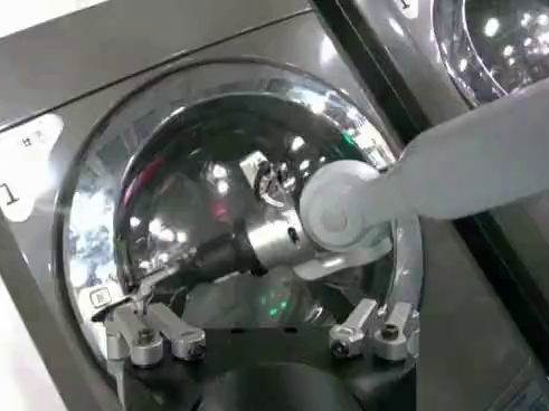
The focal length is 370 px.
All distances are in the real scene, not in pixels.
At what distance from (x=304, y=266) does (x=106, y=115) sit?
37.3 cm

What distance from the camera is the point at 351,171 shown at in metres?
0.365

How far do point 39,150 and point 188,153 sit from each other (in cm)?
21.8

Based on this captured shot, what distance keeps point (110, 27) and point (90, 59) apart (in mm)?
66

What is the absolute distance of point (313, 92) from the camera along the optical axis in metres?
0.623

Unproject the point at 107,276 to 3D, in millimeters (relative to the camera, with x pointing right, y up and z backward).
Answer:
(-234, -100, -495)

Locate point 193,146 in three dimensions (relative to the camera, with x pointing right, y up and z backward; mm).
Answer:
(-130, 94, -583)

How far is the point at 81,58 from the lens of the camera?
545mm

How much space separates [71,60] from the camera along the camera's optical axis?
1.774ft

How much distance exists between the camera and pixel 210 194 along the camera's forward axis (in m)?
0.572

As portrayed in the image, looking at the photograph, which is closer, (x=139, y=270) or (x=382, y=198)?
(x=382, y=198)

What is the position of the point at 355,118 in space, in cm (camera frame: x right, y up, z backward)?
(13.4, 14.6, -63.8)

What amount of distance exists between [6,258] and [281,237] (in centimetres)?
40.0

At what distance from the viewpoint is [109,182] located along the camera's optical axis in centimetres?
51.5

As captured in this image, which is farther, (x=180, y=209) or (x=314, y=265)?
(x=180, y=209)

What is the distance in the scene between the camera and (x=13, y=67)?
0.519 metres

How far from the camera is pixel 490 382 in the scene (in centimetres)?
61.7

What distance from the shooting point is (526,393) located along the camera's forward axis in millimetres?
626

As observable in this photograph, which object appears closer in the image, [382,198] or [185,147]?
[382,198]

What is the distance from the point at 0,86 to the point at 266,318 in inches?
20.78

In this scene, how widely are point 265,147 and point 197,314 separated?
28.5 centimetres
